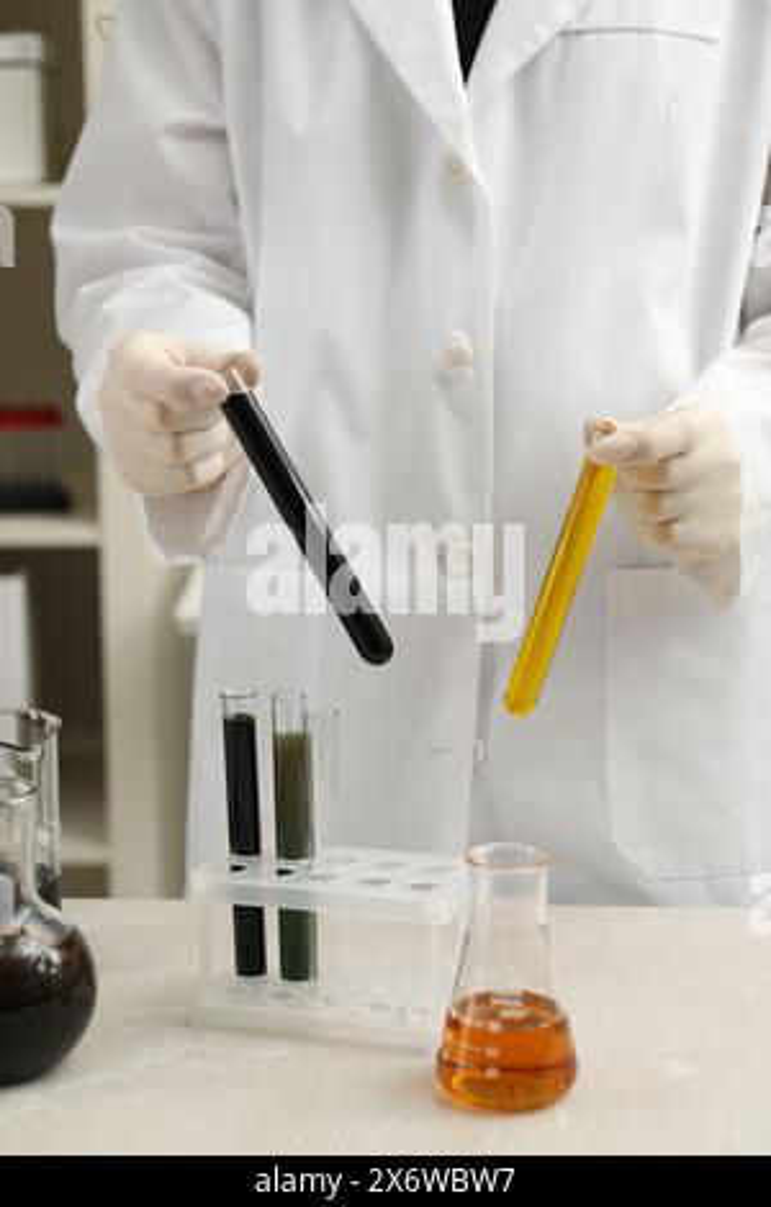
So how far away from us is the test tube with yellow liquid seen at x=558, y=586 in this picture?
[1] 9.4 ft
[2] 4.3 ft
[2]
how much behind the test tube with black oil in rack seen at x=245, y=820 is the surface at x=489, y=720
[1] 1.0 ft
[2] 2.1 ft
[1]
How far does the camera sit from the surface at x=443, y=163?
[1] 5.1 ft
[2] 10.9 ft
[1]
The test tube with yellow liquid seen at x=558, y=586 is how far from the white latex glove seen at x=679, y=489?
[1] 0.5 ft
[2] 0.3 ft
[1]
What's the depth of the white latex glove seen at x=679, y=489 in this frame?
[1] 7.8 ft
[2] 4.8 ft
[2]
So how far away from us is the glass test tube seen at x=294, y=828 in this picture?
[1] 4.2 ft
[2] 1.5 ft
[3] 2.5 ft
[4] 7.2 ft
[1]
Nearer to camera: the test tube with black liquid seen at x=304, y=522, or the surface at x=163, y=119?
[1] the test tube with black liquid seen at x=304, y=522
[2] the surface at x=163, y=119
[1]
